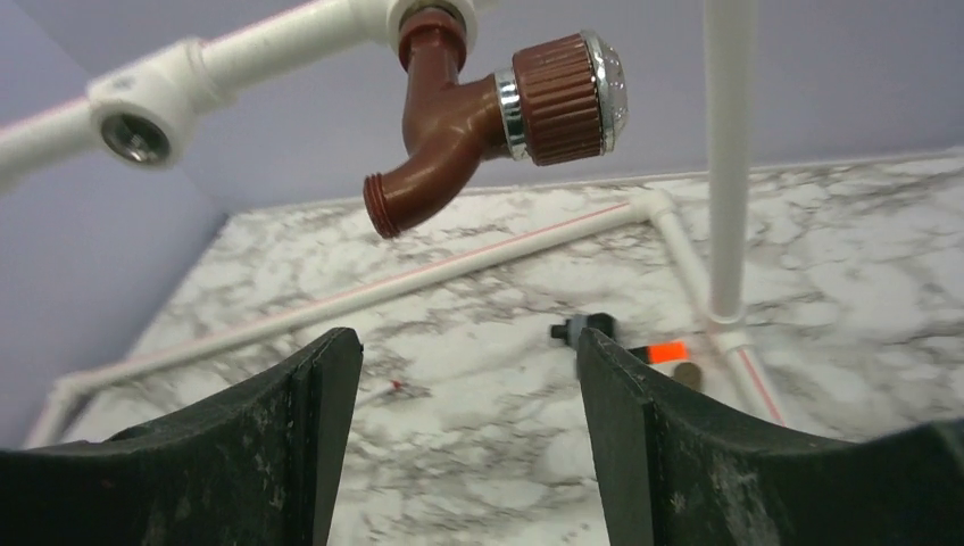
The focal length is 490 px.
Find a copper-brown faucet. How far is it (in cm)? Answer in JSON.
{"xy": [540, 110], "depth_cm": 14.0}
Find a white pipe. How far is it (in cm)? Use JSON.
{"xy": [51, 135], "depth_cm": 25.1}
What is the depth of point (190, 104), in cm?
23.4
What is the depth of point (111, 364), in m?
0.79
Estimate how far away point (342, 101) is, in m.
0.69
